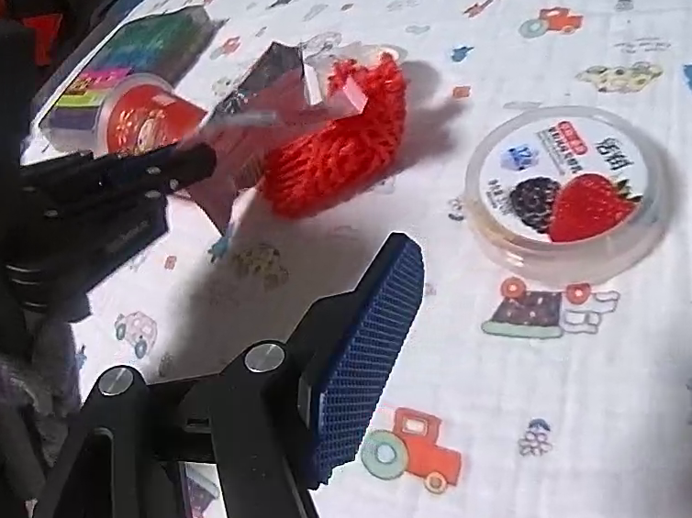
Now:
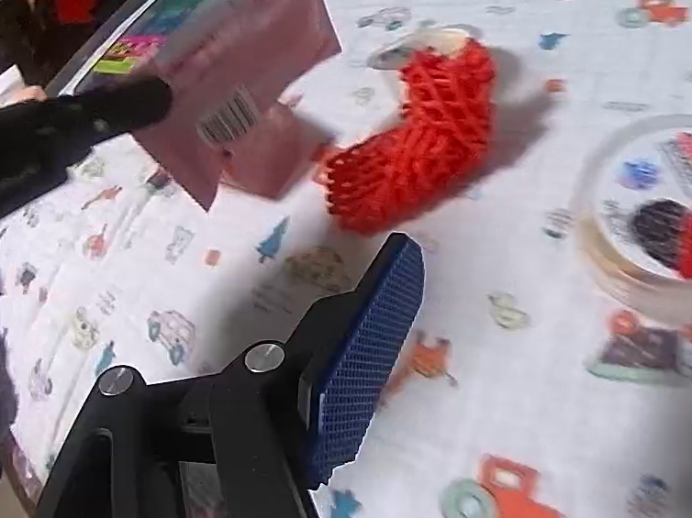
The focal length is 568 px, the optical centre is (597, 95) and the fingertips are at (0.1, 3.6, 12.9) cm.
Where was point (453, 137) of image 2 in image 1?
[361, 138]
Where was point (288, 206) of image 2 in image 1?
[232, 212]
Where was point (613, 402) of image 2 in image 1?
[503, 356]
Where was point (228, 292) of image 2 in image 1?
[184, 291]
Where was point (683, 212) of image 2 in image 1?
[555, 186]
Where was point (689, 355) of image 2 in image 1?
[568, 312]
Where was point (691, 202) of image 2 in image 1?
[562, 178]
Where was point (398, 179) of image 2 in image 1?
[315, 174]
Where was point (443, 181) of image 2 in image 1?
[355, 176]
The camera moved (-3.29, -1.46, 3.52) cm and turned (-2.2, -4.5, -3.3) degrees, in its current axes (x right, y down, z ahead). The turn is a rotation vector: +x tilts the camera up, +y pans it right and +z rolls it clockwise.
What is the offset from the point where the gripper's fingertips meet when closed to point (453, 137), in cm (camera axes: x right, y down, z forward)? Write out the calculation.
Same point in image 1: (361, 138)
Lens distortion: too large to triangulate
Depth ≈ 26.1 cm
Right of the camera ≈ -6.8 cm
Down from the camera ≈ 2.0 cm
Offset = (right, down, depth) - fingertips = (-6.8, 2.0, 26.1) - (0.1, 3.6, 12.9) = (-6.9, -1.6, 13.2) cm
Between the fingers? no
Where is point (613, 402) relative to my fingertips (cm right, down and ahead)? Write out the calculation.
Same point in image 1: (503, 356)
Lens distortion: too large to triangulate
Depth ≈ 18.3 cm
Right of the camera ≈ 0.6 cm
Down from the camera ≈ 11.1 cm
Offset = (right, down, depth) - fingertips = (0.6, 11.1, 18.3) - (0.1, 3.6, 12.9) = (0.5, 7.5, 5.4) cm
Between the fingers? no
